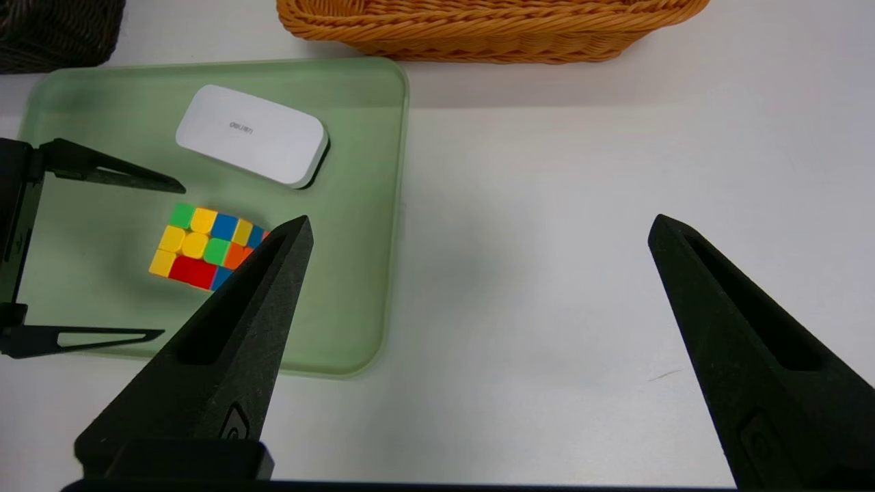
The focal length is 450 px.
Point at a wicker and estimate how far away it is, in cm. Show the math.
Pixel: (502, 31)
Opposite edges: (290, 31), (650, 31)
Size in the image = 650 − 290 = 360 px
Actual size ≈ 24.5 cm
Depth = focal length × actual size ÷ size in the image = 450 × 24.5 ÷ 360 = 30.6 cm
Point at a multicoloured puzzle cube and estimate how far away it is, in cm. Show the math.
Pixel: (210, 240)
Opposite edges: (196, 286), (221, 213)
Size in the image = √((221 − 196)² + (286 − 213)²) = 77 px
Actual size ≈ 5.4 cm
Depth = focal length × actual size ÷ size in the image = 450 × 5.4 ÷ 77 = 31.6 cm
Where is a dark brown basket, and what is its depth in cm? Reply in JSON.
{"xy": [59, 33], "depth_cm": 38.9}
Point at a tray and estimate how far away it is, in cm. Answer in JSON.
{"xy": [111, 108], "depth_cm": 42.7}
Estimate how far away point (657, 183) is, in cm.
33.4
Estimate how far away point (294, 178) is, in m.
0.35
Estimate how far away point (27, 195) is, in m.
0.25
